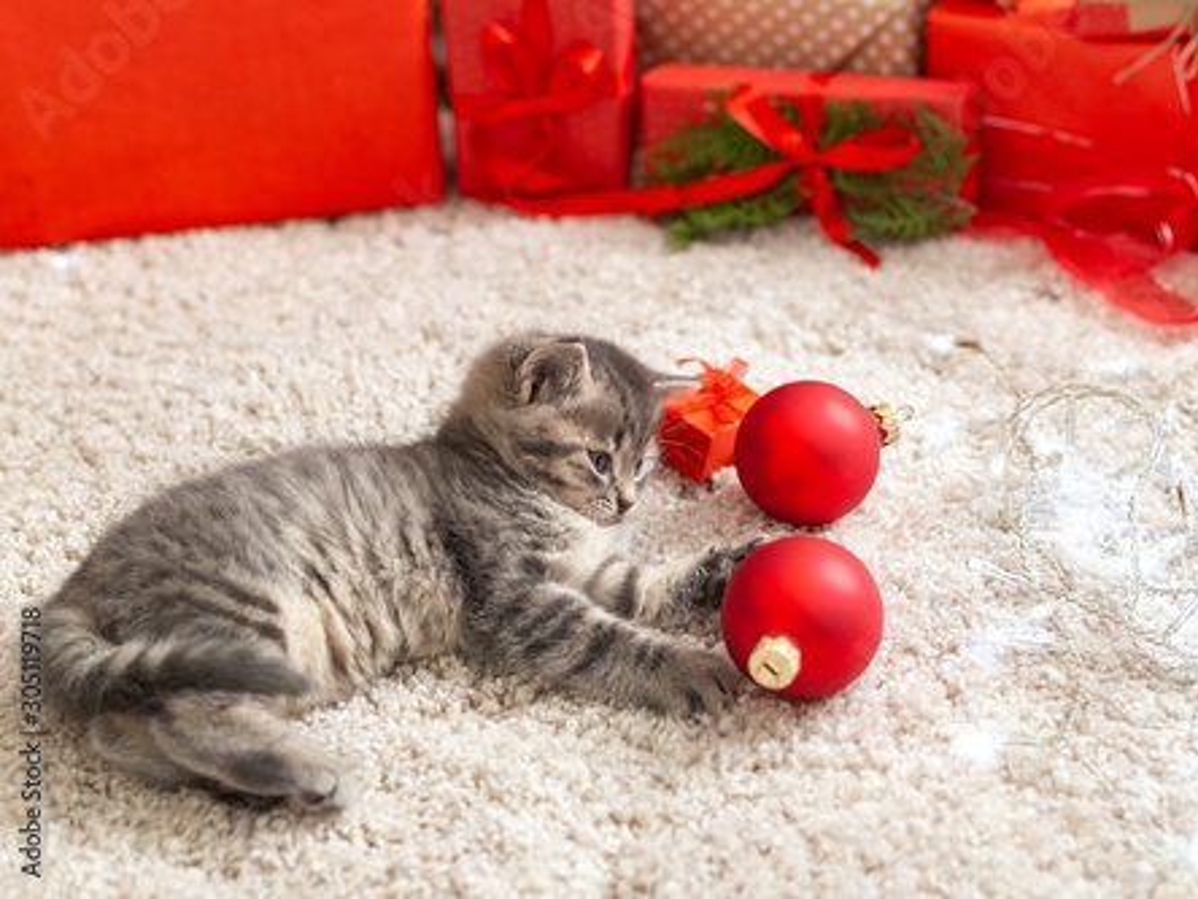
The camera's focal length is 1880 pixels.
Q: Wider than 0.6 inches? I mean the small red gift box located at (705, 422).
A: Yes.
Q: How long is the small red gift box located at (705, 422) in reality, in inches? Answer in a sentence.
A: Taking its longest dimension, the small red gift box located at (705, 422) measures about 2.1 inches.
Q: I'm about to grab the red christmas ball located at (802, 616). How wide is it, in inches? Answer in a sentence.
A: The real-world width of the red christmas ball located at (802, 616) is close to 2.3 inches.
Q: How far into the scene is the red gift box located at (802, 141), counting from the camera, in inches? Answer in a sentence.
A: The distance between the lens and the red gift box located at (802, 141) is 37.6 inches.
